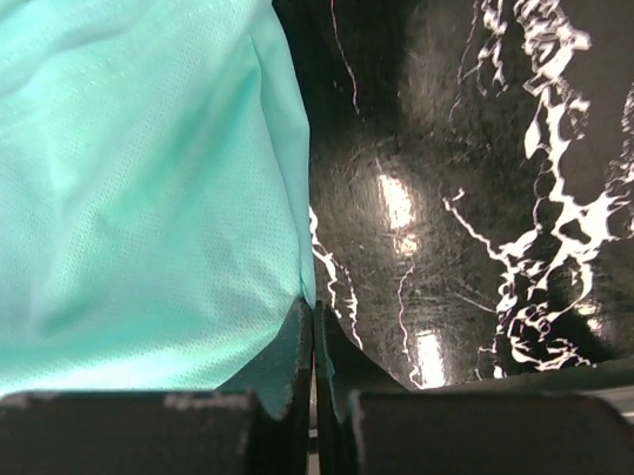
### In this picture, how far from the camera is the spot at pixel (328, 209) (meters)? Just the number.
0.231

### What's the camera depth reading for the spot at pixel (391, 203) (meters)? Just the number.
0.227

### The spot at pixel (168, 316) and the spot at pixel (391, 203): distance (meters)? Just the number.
0.120

